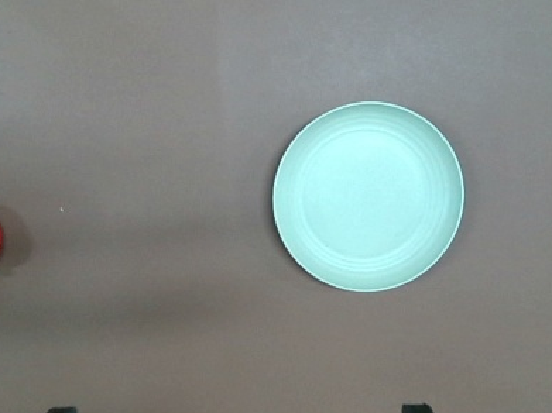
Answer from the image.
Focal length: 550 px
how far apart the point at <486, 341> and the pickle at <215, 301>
I can't spot any pickle.
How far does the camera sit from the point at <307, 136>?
64.4 centimeters or so.
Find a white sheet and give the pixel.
I can't find the white sheet in this picture.
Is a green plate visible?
Yep.
